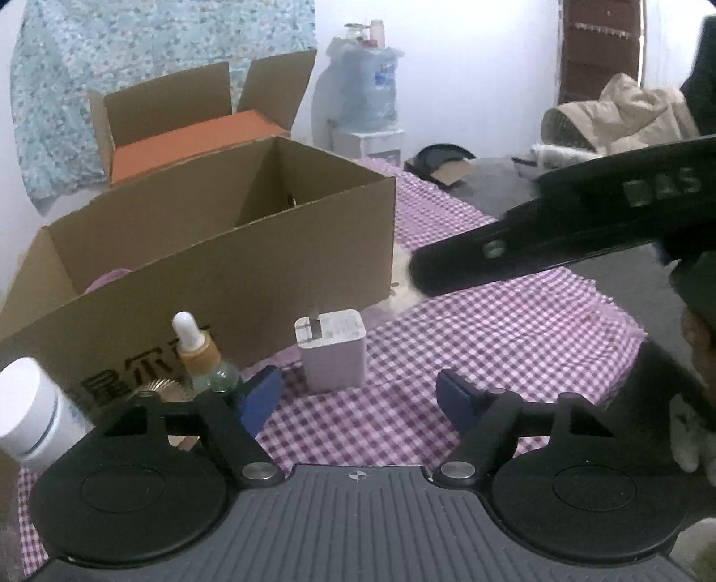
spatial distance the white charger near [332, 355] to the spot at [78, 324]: 16 cm
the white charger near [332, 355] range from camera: 21 cm
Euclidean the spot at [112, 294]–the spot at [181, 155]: 59 cm
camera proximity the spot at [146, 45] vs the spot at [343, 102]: the spot at [146, 45]
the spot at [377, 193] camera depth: 23 cm
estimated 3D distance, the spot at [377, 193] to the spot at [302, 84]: 61 cm
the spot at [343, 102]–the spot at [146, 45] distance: 94 cm
